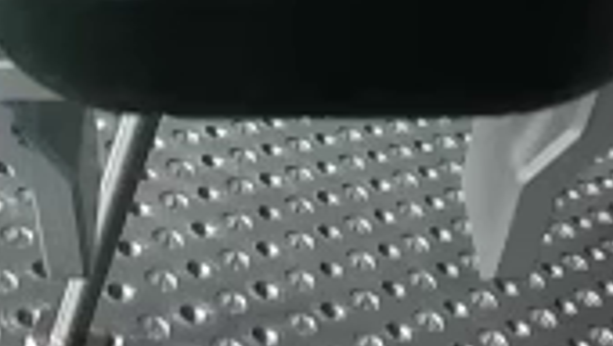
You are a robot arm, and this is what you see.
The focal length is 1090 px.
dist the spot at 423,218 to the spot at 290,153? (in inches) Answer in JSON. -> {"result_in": 2.0}
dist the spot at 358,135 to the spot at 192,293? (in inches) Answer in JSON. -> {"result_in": 5.3}
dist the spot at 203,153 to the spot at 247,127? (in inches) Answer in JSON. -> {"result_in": 1.2}
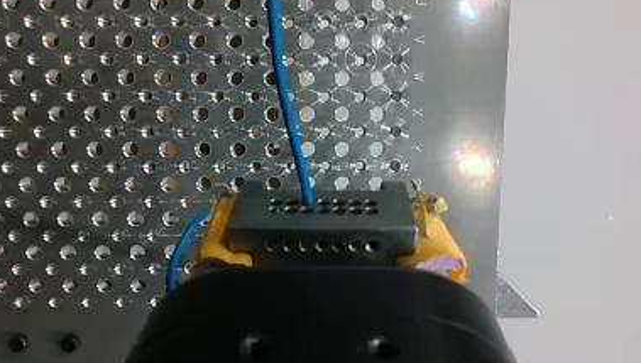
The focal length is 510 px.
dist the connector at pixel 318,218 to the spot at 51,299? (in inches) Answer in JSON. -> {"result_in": 9.9}
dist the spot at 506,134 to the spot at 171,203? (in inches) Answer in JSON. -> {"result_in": 8.1}
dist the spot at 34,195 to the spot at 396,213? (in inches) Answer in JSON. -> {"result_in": 9.9}
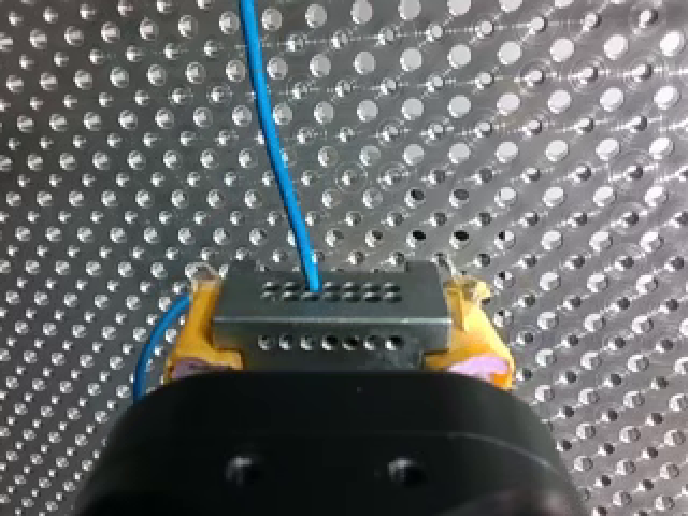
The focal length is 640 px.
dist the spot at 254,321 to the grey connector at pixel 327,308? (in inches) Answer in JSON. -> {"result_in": 0.5}
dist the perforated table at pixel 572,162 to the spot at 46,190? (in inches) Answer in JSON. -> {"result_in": 10.3}
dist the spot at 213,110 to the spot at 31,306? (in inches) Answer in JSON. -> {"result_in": 6.7}
